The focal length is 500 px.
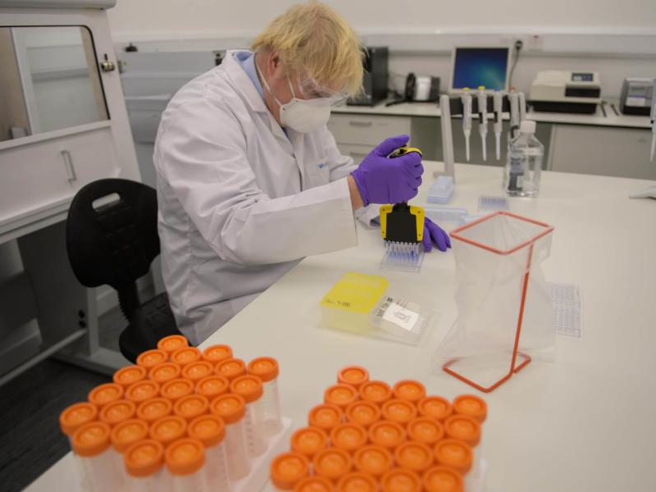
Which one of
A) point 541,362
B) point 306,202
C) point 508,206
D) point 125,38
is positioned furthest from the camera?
point 125,38

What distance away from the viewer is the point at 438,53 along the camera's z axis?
3293 mm

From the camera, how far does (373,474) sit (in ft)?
1.67

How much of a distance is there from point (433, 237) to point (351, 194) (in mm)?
261

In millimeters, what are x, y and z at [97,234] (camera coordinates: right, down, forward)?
(-618, -32, 1366)

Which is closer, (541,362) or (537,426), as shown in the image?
(537,426)

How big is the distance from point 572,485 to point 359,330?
0.43 metres

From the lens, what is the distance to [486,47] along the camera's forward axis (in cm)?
304

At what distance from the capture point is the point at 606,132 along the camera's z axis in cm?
254

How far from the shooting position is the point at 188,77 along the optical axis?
245 centimetres

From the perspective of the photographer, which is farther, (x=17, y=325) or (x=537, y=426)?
(x=17, y=325)

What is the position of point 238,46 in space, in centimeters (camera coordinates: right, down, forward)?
(-66, -147, 373)

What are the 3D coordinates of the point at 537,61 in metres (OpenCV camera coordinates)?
(1.30, -1.14, 3.08)

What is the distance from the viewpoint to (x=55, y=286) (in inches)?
82.5

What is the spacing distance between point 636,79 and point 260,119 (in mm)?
2267

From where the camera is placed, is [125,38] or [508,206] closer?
[508,206]

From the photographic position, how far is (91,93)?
6.16ft

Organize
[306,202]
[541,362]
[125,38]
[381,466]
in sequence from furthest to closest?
[125,38]
[306,202]
[541,362]
[381,466]

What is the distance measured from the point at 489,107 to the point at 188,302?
121 centimetres

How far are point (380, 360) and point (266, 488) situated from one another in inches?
11.9

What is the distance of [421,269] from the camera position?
46.2 inches

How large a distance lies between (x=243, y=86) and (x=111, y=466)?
99 centimetres

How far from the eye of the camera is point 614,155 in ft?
8.46
